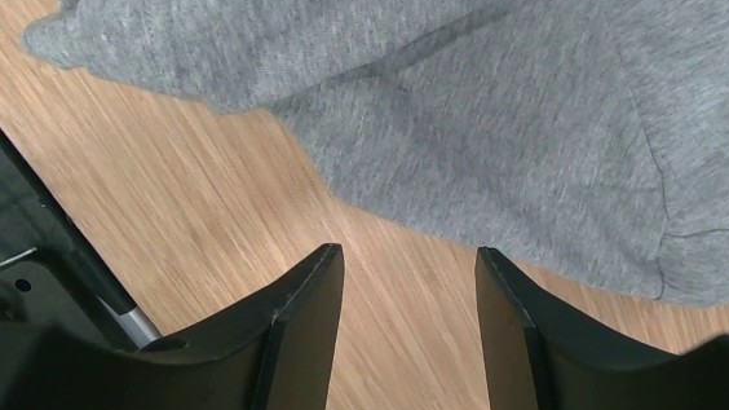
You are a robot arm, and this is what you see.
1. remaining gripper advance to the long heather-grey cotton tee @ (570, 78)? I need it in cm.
7.9
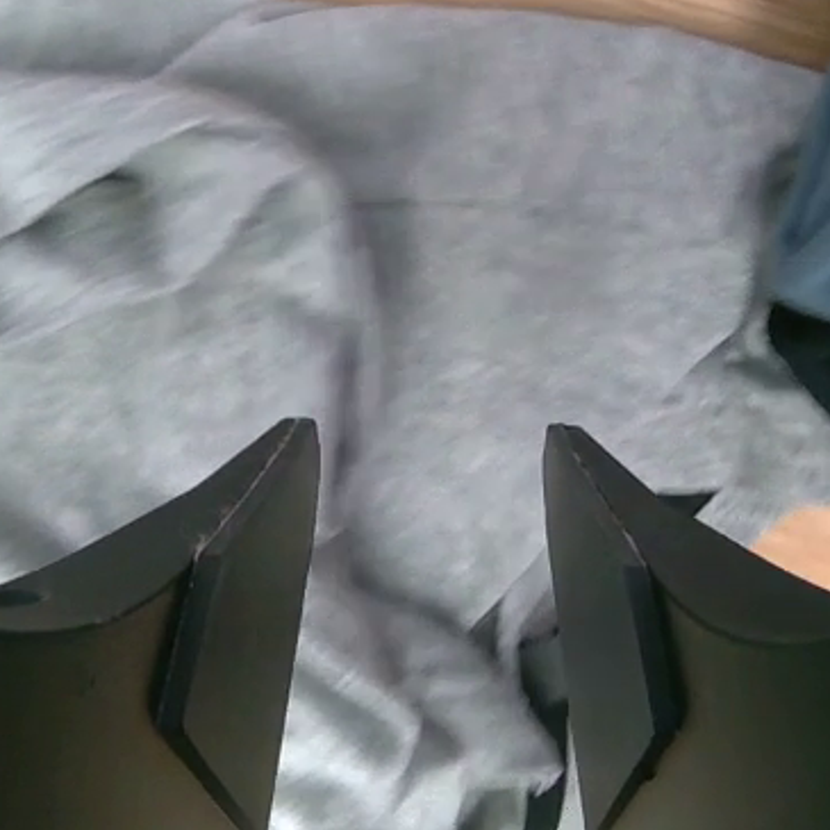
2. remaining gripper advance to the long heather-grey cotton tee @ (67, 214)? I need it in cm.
4.9
